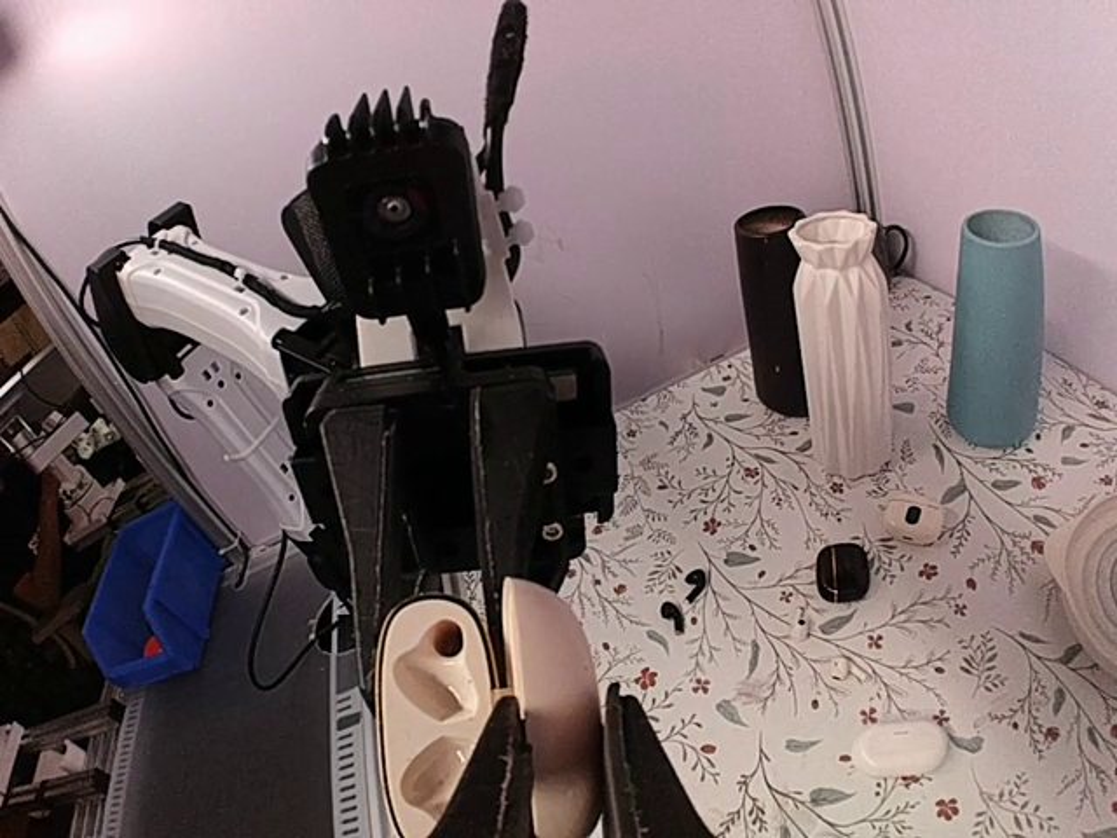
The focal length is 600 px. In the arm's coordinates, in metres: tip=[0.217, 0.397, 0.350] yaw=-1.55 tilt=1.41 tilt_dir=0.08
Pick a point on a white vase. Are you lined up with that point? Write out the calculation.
White vase: pixel (840, 280)
Spot straight below the gripper: (568, 720)
Error right in the picture ≈ 0.180 m
Error up in the picture ≈ 0.343 m
Picture right, in the arm's axes = (cos(yaw), sin(yaw)) = (cos(-1.55), sin(-1.55)) = (0.021, -1.000)
Picture up, in the arm's axes = (-sin(yaw), cos(yaw)) = (1.000, 0.021)
Move = error right · picture right + error up · picture up = 0.180 · (0.021, -1.000) + 0.343 · (1.000, 0.021) = (0.347, -0.173) m
Goal = tip + move = (0.217, 0.397) + (0.347, -0.173) = (0.564, 0.224) m
Length of the move = √(0.347² + (-0.173)²) = 0.388 m
Lined up (within 0.02 m)? 0.388 ≥ 0.02, so no
